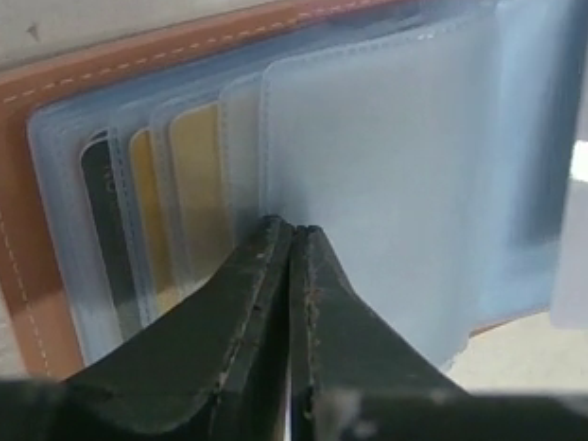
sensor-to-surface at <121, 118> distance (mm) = 130
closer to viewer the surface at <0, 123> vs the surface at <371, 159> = surface at <0, 123>
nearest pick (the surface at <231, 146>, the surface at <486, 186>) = surface at <231, 146>
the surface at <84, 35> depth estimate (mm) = 127
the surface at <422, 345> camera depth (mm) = 194
